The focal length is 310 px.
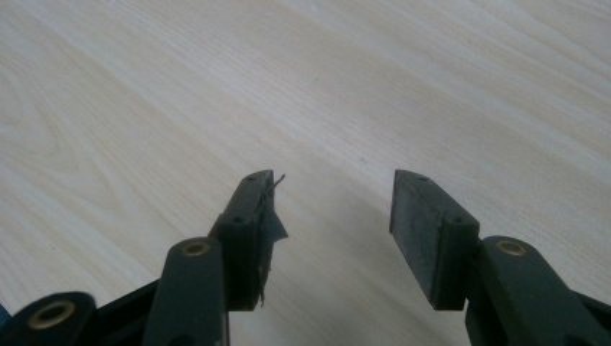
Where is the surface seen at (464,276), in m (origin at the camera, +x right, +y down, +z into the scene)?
(0.037, 0.024, 0.072)

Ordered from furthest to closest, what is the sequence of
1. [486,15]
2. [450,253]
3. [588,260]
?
[486,15]
[588,260]
[450,253]

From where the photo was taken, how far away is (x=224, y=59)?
15.3cm

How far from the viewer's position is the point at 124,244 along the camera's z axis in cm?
14.0

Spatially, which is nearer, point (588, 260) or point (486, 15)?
point (588, 260)

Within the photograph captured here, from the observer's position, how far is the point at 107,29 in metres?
0.164

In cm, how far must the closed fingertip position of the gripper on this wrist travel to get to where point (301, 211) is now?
2.6

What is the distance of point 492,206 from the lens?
4.97 inches

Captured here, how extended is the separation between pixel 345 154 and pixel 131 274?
10.8 cm

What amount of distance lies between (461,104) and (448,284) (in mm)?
91

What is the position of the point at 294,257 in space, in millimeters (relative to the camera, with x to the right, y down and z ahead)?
(-4, 36, 131)

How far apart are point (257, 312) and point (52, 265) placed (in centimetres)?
9.8

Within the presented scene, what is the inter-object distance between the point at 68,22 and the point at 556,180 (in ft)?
0.814

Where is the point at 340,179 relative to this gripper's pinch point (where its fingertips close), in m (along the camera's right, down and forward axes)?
(0.007, -0.004, 0.023)

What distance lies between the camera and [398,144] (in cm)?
13.5

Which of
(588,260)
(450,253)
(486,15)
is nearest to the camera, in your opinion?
(450,253)

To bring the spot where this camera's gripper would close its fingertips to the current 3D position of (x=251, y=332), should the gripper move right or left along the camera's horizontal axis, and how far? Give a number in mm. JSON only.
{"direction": "left", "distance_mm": 31}

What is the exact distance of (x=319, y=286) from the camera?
5.06 inches

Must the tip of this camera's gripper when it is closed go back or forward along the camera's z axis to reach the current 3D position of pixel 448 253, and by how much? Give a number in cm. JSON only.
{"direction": "back", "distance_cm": 4.2}

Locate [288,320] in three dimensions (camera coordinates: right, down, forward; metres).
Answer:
(-0.007, 0.060, 0.127)

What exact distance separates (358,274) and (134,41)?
15.8 centimetres

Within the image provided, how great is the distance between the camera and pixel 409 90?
5.48 inches

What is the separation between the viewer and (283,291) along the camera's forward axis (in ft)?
0.425

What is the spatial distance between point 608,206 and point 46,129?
25.3 centimetres

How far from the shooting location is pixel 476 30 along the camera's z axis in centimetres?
14.1

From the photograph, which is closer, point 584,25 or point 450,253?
point 450,253
